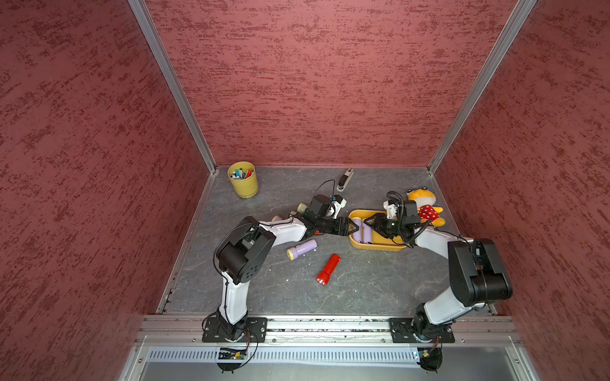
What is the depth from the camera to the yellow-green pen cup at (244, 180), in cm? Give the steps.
True size ≈ 11.0 cm
Edge pixels: (233, 185), (255, 174)
Apparent size = √((255 − 233)² + (185 − 174)²) = 25 px
Focal length ≈ 230 px
Depth = focal length × true size / apparent size = 230 × 11.0 / 25 = 101.2 cm
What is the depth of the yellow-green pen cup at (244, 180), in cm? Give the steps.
True size ≈ 17.8 cm
Edge pixels: (236, 162), (253, 197)
Apparent size = √((253 − 236)² + (197 − 162)²) = 39 px
Depth = focal length × true size / apparent size = 230 × 17.8 / 39 = 105.0 cm
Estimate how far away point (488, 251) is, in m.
0.49
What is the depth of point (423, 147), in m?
1.17
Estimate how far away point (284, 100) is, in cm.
96.2
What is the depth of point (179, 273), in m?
0.90
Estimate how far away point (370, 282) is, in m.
0.86
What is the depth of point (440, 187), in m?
1.22
